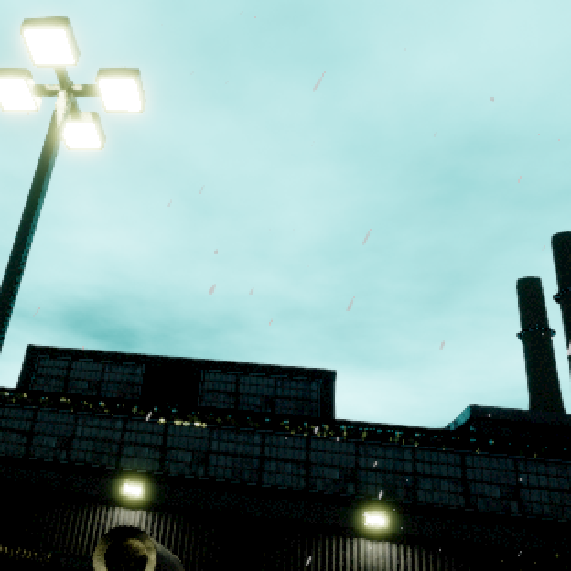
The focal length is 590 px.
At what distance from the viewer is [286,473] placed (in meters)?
15.5

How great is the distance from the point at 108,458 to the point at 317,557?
19.6 ft

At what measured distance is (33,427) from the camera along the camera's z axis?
15561mm

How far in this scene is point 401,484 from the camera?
15631 mm

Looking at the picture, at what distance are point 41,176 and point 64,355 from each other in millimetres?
13106

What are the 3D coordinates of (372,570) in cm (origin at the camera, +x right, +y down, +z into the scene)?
(195, 690, 1440)

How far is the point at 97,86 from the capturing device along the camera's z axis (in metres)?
8.87

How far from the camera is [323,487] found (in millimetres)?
15417

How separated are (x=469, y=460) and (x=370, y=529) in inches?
126

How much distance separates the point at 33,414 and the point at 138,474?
366 cm

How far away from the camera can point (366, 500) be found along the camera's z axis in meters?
15.2

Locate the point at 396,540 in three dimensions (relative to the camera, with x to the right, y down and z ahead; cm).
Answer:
(254, 630, 1479)

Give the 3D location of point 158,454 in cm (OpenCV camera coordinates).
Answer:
(-356, 470, 1547)

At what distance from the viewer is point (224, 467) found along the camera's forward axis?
1546cm

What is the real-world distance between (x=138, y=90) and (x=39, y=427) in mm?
10807

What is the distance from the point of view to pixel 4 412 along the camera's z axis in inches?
618

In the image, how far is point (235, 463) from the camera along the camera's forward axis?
15.5 m
